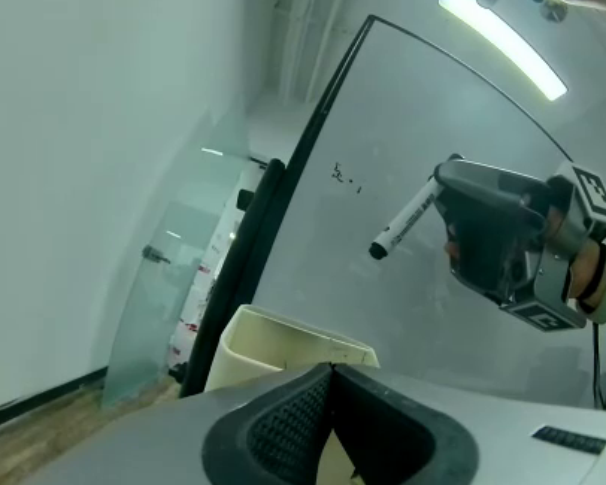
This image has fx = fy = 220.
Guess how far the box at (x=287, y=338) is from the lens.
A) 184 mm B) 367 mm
A
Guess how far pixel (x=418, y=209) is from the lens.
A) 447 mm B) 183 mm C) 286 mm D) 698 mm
B
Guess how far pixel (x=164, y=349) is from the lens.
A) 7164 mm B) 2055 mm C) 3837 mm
B
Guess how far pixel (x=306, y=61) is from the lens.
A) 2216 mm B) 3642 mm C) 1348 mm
A
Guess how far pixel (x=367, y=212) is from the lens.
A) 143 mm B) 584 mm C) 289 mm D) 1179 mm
C
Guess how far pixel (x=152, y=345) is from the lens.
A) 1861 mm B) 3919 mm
A
